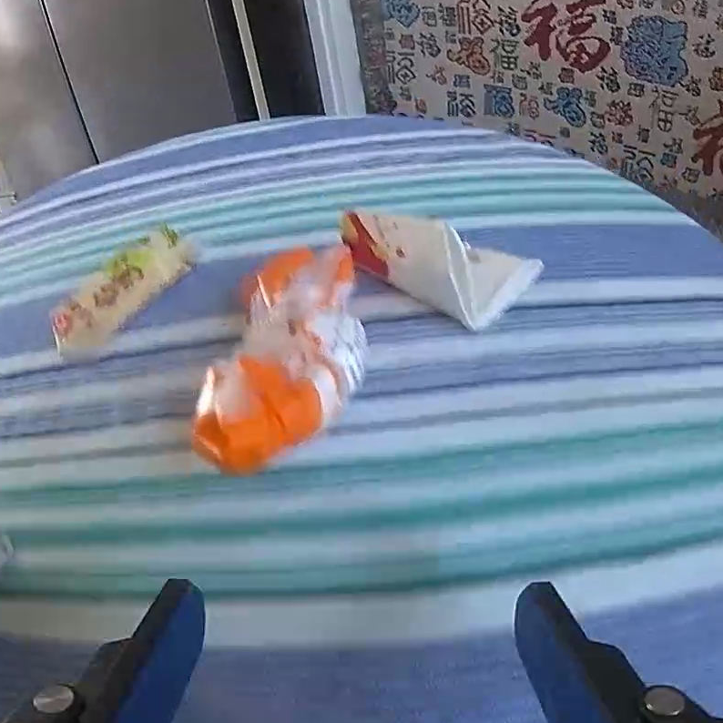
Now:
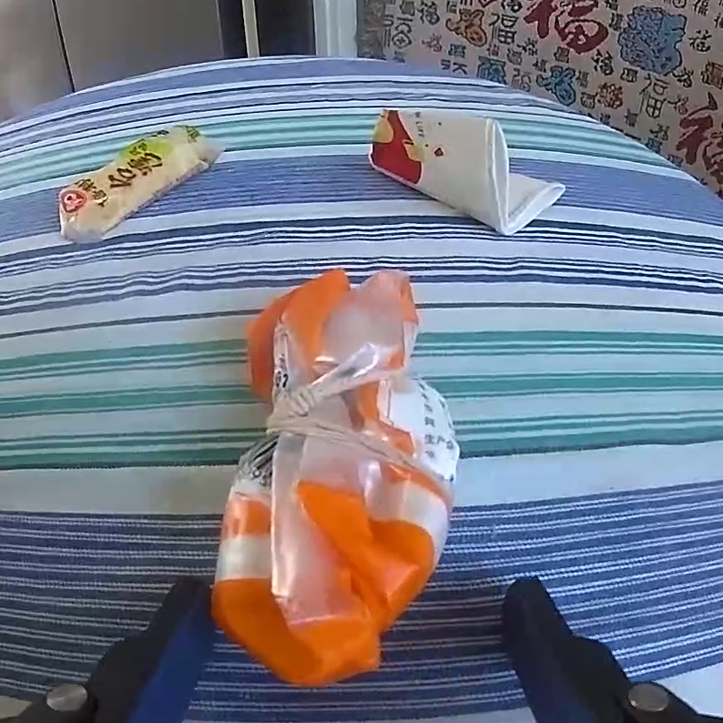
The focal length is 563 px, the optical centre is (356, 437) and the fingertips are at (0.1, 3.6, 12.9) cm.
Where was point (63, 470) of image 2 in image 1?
[69, 600]
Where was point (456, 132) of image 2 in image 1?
[412, 234]
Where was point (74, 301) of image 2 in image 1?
[71, 428]
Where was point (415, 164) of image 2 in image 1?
[382, 263]
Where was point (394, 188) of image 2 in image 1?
[368, 282]
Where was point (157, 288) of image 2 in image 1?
[144, 415]
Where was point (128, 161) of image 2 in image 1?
[111, 277]
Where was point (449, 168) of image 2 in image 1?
[412, 269]
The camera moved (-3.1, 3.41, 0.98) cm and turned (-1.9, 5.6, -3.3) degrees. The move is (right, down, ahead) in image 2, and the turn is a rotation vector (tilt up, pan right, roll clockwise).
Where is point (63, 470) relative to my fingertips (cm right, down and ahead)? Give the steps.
Same point in image 1: (69, 600)
Lens distortion: too large to triangulate
Depth ≈ 14.5 cm
Right of the camera ≈ -8.4 cm
Down from the camera ≈ 0.9 cm
Offset = (right, down, depth) - fingertips = (-8.4, 0.9, 14.5) - (0.1, 3.6, 12.9) = (-8.5, -2.7, 1.6) cm
Between the fingers? no
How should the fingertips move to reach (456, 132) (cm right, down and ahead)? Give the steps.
Same point in image 1: (412, 234)
Lens distortion: too large to triangulate
Depth ≈ 18.7 cm
Right of the camera ≈ 3.8 cm
Down from the camera ≈ -11.5 cm
Offset = (right, down, depth) - fingertips = (3.8, -11.5, 18.7) - (0.1, 3.6, 12.9) = (3.7, -15.1, 5.8) cm
Between the fingers? no
